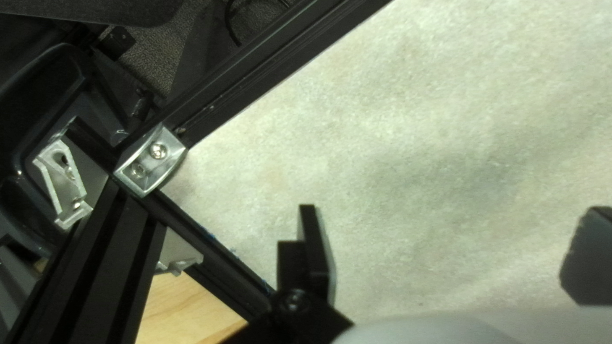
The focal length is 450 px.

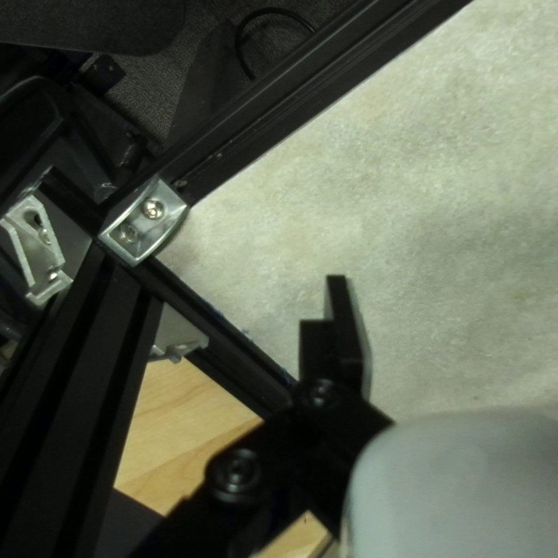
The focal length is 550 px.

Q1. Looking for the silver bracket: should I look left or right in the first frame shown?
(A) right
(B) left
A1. (B)

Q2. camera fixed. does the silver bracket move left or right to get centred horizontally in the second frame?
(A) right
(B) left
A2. (A)

